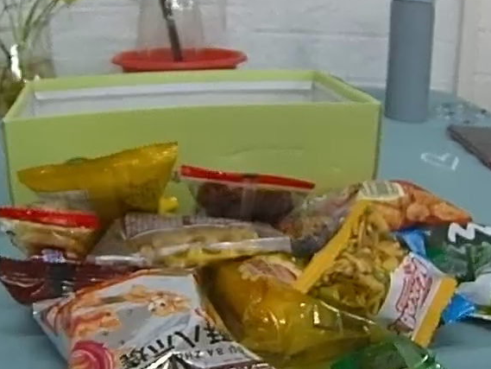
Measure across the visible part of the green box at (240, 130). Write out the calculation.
True span: about 27.7 cm
Edges: (4, 141), (380, 124)
Apparent span = sqrt((380 - 4)^2 + (141 - 124)^2) = 376 px
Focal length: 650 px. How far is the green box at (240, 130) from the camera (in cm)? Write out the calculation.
Distance from the camera = focal length * true span / apparent span = 650 * 27.7 / 376 = 47.9 cm
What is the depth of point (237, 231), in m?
0.362
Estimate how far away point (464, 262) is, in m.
0.393
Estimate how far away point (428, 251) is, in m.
0.396
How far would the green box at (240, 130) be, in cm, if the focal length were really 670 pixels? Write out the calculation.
Distance from the camera = focal length * true span / apparent span = 670 * 27.7 / 376 = 49.4 cm
